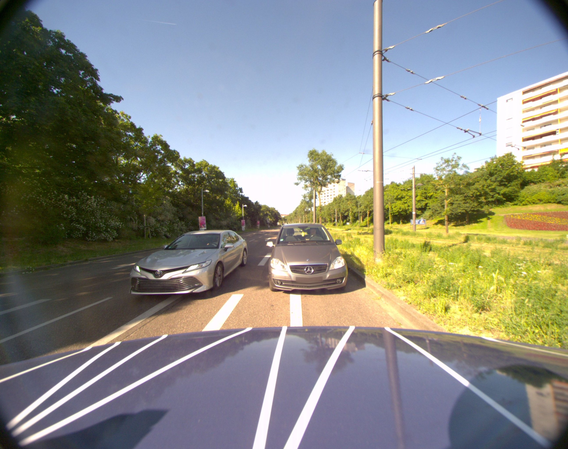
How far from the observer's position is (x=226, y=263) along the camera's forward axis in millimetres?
5755

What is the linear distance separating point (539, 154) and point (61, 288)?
3803 inches

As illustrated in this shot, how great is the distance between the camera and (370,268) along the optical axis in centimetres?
603

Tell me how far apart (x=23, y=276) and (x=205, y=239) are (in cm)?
805

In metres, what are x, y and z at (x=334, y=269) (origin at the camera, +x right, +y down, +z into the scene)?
(1.06, 0.91, 4.26)

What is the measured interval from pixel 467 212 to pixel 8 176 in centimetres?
5063

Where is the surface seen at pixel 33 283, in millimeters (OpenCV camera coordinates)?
(-8488, 1898, 6729)

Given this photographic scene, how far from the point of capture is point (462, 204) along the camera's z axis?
32.2 m

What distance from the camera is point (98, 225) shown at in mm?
14617

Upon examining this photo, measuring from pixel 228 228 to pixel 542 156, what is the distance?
3528 inches

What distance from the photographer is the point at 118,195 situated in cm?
1962

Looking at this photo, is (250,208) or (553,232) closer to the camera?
(553,232)

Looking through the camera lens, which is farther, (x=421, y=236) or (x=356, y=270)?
(x=421, y=236)

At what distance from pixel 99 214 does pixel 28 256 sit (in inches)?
246

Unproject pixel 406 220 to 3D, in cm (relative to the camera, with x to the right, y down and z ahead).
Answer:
(3034, -166, 4997)

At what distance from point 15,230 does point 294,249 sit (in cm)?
1682

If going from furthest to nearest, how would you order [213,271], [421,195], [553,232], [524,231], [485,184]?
1. [421,195]
2. [485,184]
3. [524,231]
4. [553,232]
5. [213,271]

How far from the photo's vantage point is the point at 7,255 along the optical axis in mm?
9616

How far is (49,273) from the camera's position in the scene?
323 inches

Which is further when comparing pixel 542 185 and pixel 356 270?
pixel 542 185

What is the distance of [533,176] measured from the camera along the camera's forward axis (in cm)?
3635

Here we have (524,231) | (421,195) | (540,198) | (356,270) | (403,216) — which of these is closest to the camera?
(356,270)

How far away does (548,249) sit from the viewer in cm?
1059
